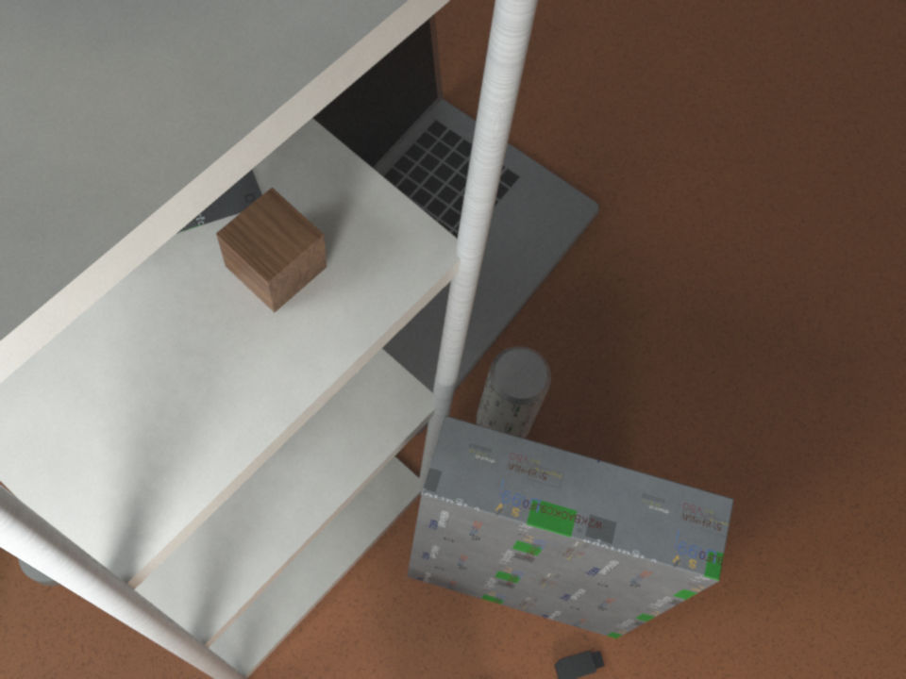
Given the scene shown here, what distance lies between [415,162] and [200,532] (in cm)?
52.9

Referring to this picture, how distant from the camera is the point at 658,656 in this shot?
0.967 m

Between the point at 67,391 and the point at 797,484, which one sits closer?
the point at 67,391

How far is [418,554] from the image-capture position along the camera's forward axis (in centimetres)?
86.8

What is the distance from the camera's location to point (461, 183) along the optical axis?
1122mm

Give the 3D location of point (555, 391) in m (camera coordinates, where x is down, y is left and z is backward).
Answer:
(0.051, -0.101, -1.056)

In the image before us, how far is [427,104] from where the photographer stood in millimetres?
1140

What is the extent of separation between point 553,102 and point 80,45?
93.1 cm

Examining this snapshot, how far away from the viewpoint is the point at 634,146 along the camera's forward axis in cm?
116.9

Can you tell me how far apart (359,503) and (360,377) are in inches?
9.56

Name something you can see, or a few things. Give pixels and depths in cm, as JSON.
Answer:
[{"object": "block", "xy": [273, 249], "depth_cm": 50.3}, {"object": "can", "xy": [514, 391], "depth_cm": 91.0}]

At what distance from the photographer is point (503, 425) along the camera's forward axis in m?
0.969

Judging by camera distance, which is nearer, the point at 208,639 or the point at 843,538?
the point at 208,639

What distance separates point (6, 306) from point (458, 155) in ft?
2.940

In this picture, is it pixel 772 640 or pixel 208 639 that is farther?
pixel 772 640

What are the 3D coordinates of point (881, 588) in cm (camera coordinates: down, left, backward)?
(23.3, -40.1, -100.5)

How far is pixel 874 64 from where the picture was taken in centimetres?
123.4

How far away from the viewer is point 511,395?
90.9 cm
